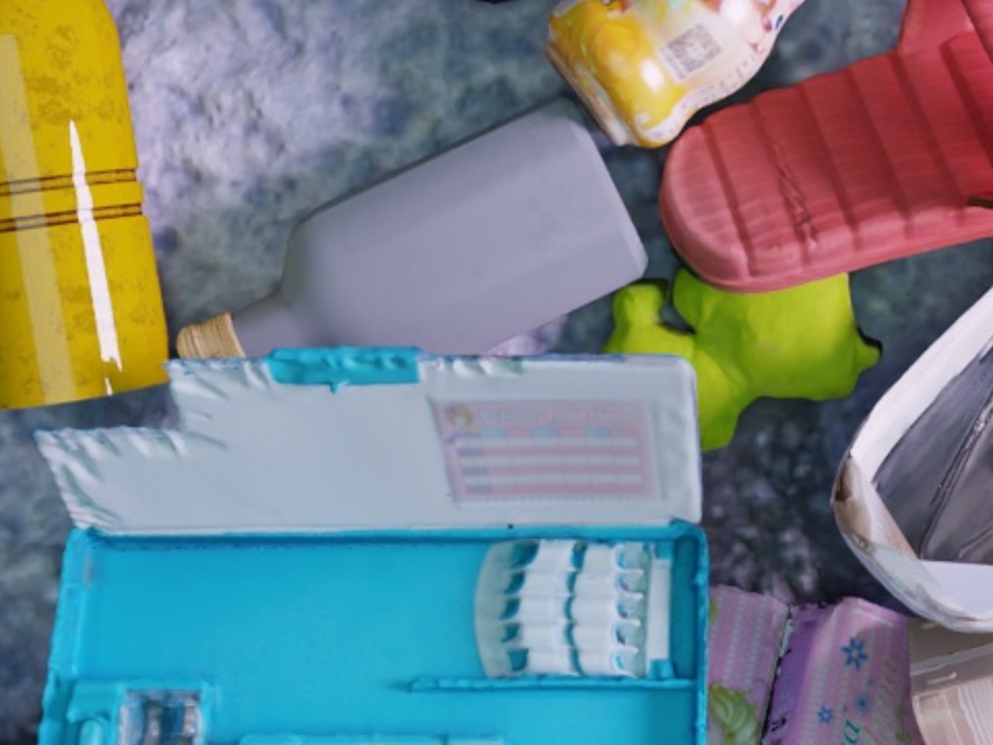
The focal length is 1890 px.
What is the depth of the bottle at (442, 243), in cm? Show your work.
Endpoints: (177, 353), (603, 154)
Real size ~ 16.7 cm
Size in the image = sqrt((603 - 177)**2 + (353 - 154)**2) = 470 px
Distance from the camera = focal length * real size / size in the image = 1890 * 16.7 / 470 = 67.2 cm
